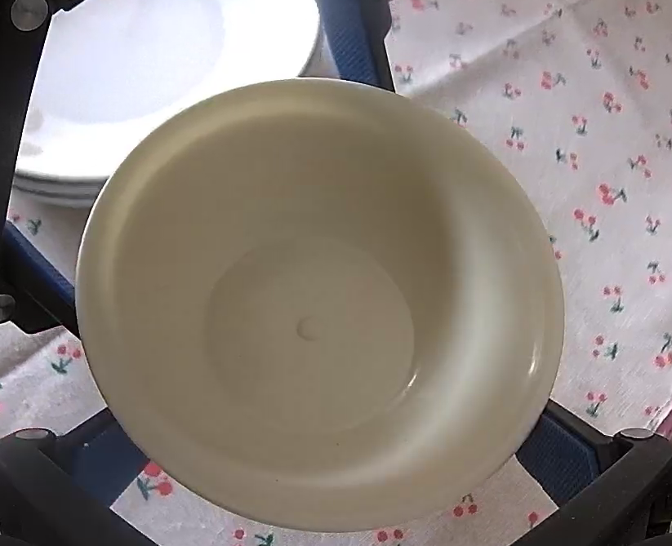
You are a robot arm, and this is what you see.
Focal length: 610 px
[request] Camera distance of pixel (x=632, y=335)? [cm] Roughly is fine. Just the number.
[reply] 26
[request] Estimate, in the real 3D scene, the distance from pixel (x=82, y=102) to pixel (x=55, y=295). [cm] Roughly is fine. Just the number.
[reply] 14
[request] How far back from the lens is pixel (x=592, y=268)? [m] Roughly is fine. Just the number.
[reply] 0.28
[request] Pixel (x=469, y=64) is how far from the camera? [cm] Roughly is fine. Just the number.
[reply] 31
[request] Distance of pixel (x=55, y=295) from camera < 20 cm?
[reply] yep
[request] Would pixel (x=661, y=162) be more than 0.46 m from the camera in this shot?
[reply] nope
